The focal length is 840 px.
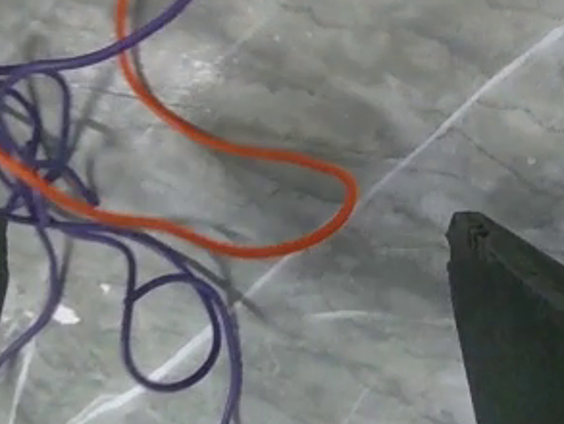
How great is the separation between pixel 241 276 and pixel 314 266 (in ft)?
0.057

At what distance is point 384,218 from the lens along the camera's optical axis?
0.171 m

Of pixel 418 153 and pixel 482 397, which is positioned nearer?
pixel 482 397

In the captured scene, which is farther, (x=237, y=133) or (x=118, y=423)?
(x=118, y=423)

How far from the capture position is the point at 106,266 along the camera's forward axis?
0.651 ft

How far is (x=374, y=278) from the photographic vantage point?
17.6cm

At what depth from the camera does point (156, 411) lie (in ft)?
0.681

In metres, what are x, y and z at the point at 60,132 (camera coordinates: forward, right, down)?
(0.190, -0.051, -0.018)

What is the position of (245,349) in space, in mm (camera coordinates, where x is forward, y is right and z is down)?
(193, -9, 31)

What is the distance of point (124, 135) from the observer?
7.27 inches

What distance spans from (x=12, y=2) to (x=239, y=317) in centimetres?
8.7

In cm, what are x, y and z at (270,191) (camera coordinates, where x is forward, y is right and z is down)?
(17.8, -0.3, -0.5)

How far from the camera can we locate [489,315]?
12.5 cm

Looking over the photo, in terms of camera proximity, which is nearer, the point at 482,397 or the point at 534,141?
the point at 482,397

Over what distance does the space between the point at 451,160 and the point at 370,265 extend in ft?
0.093

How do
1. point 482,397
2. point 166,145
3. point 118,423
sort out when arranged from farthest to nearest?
point 118,423, point 166,145, point 482,397

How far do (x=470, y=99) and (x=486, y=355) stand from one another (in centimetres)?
5.2

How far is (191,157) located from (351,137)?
1.43 inches

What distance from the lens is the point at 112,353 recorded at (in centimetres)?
20.6

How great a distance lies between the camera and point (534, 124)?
15.5cm

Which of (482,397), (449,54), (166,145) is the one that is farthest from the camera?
(166,145)

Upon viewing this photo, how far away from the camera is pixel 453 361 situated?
17.7 centimetres
